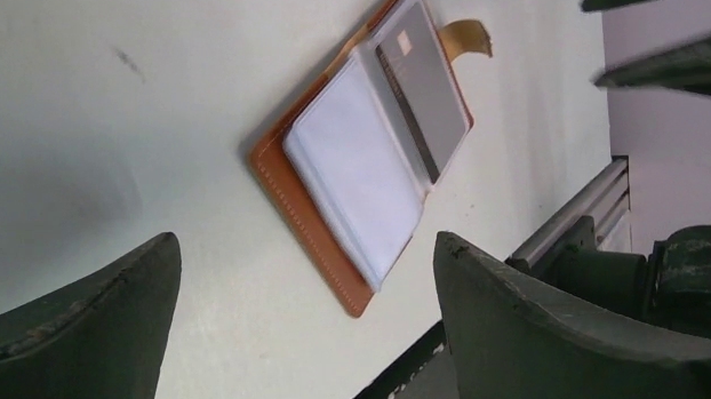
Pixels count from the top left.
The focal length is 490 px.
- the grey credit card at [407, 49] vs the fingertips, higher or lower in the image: Higher
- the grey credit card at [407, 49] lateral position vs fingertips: Right by 0.05 meters
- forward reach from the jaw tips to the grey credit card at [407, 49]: 0.13 meters
